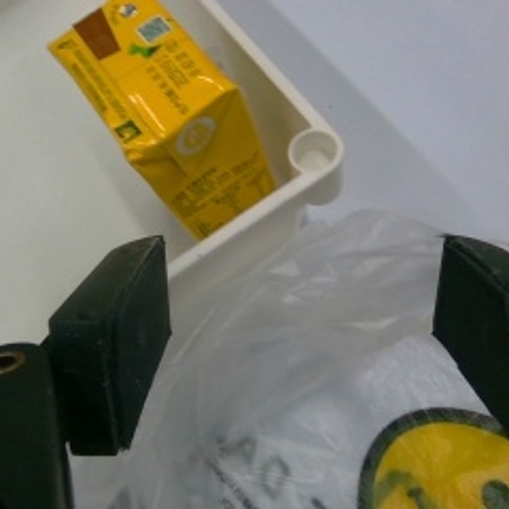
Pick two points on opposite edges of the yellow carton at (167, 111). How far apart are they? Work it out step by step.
Real span: about 3.6 cm
Edge pixels: (122, 144), (220, 74)
Span in pixels = sqrt((220 - 122)^2 + (144 - 74)^2) = 120 px
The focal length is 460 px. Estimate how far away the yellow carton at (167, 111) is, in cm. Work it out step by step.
Depth = focal length * real span / span in pixels = 460 * 3.6 / 120 = 13.8 cm
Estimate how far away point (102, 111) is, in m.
0.14
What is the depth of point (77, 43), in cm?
15.3
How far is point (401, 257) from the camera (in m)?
0.21
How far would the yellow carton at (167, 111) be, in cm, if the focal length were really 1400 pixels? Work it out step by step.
Depth = focal length * real span / span in pixels = 1400 * 3.6 / 120 = 42.0 cm
